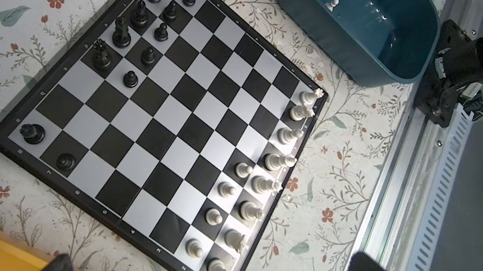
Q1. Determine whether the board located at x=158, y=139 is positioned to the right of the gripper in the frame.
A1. no

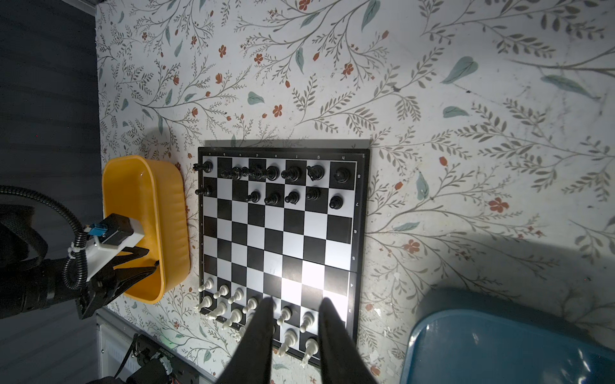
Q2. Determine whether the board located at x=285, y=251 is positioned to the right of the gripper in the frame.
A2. no

